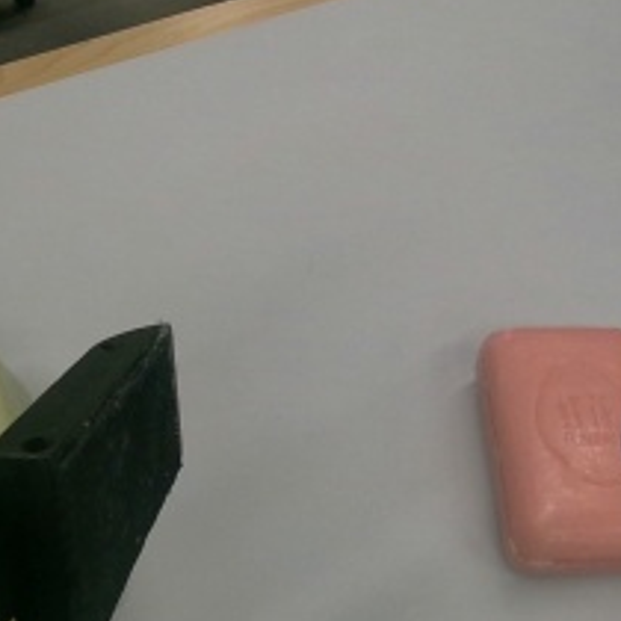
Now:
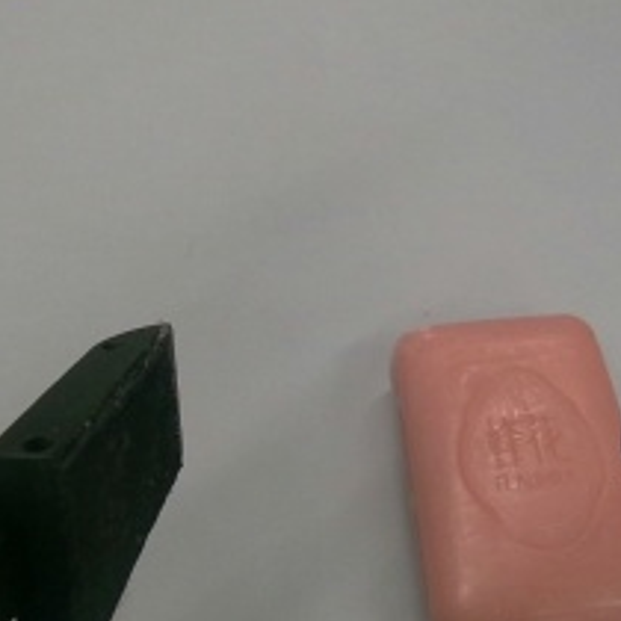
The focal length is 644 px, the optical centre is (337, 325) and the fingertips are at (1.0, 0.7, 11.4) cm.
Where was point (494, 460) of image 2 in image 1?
[563, 422]
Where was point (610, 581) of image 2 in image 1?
out of view
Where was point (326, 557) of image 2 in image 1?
[422, 498]
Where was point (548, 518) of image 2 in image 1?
[603, 465]
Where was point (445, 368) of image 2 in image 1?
[525, 357]
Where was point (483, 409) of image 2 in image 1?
[555, 387]
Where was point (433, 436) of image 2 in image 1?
[515, 404]
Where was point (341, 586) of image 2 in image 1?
[434, 521]
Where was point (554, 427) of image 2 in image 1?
[607, 403]
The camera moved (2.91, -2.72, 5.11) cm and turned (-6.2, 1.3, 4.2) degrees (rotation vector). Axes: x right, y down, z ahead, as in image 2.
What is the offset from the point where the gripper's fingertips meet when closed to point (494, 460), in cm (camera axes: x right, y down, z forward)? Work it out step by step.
In image 1: (563, 422)
Lens distortion: small
Without the rotation = (563, 422) rotated by (6.2, -1.3, -4.2) degrees = (549, 335)
Shift in y = 335 - 460 = -125 px
Pixels from centre = 335 - 325 = 10 px
Depth = (focal length * move down - pixels from centre * move ahead) / shift = (644 * (-2.72) - 10 * 5.11) / (-125) = (-1751.68 - 51.1) / (-125) = -1802.78 / (-125) = 14.4 cm
Right of the camera = (x - centre x) * depth / focal length = (494 - 337) * 14.4 / 644 = 3.5 cm
Down from the camera = (y - centre y) * depth / focal length = (460 - 325) * 14.4 / 644 = 3.0 cm
From the fingertips = (right, down, depth) - fingertips = (3.5, 3.0, 14.4) - (1.0, 0.7, 11.4) = (2.5, 2.3, 3.0) cm
Is that point where the fingertips would close? no
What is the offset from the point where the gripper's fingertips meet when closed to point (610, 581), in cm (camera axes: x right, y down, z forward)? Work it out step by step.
In image 1: out of view, so can't triangulate
Depth by eye ≈ 13.2 cm
Right of the camera = (x - centre x) * depth / focal length = (610 - 337) * 13.2 / 644 = 5.6 cm
Down from the camera = (y - centre y) * depth / focal length = (581 - 325) * 13.2 / 644 = 5.2 cm
From the fingertips = (right, down, depth) - fingertips = (5.6, 5.2, 13.2) - (1.0, 0.7, 11.4) = (4.6, 4.5, 1.8) cm
Is that point where the fingertips would close? no
